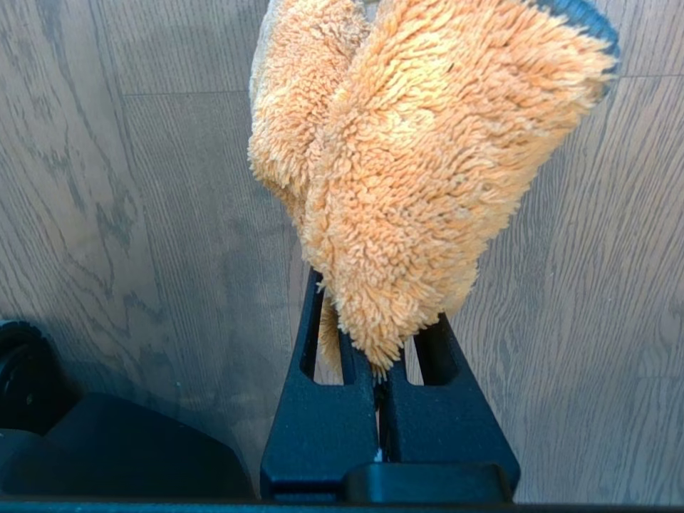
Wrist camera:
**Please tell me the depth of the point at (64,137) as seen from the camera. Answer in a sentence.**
The distance from the camera to the point at (64,137) is 0.391m.

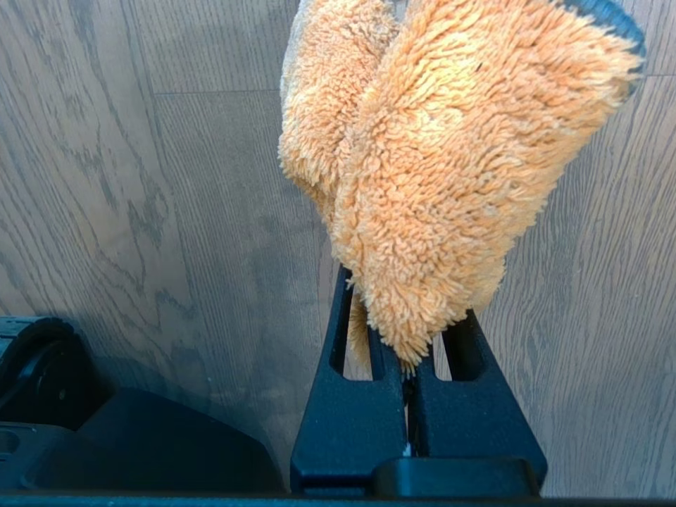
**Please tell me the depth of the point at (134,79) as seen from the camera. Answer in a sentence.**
The distance from the camera to the point at (134,79) is 0.387m.

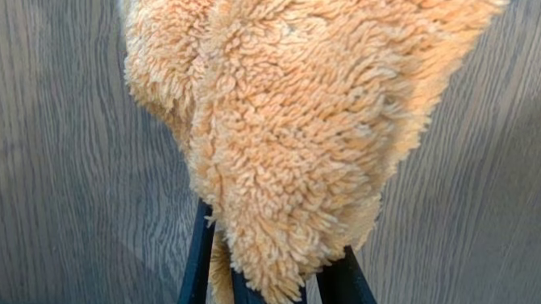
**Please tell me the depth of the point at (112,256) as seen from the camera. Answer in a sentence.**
The distance from the camera to the point at (112,256) is 0.463m.

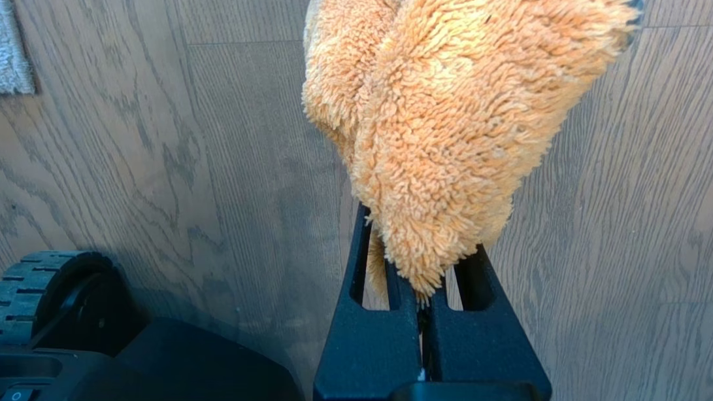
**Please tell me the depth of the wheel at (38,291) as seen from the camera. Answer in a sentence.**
The distance from the camera to the wheel at (38,291) is 0.393m.

